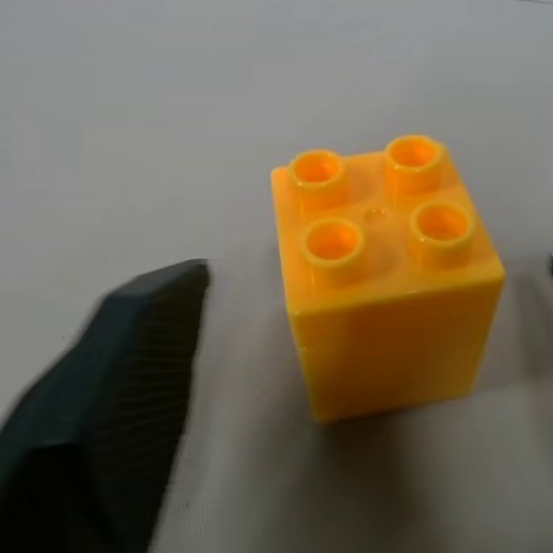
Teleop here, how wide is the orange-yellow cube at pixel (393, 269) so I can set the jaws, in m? About 0.032 metres.
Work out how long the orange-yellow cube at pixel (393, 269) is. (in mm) It measures roughly 48 millimetres.
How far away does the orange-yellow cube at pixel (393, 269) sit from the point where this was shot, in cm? 7.9 centimetres.
